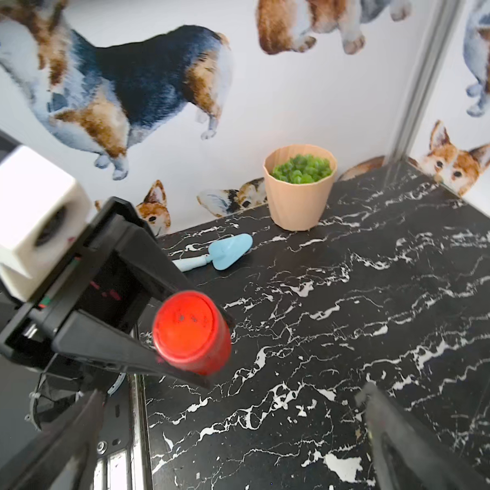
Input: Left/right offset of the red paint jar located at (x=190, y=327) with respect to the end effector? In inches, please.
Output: 0.8 in to the left.
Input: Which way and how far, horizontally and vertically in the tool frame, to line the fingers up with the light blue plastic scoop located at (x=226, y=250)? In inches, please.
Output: 0.9 in to the left and 6.1 in down.
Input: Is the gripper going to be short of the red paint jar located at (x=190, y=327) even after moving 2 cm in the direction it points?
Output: Yes.
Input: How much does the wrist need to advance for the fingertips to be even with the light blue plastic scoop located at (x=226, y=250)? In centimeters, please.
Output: 41.5 cm.
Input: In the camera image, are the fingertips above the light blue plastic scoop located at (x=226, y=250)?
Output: No.
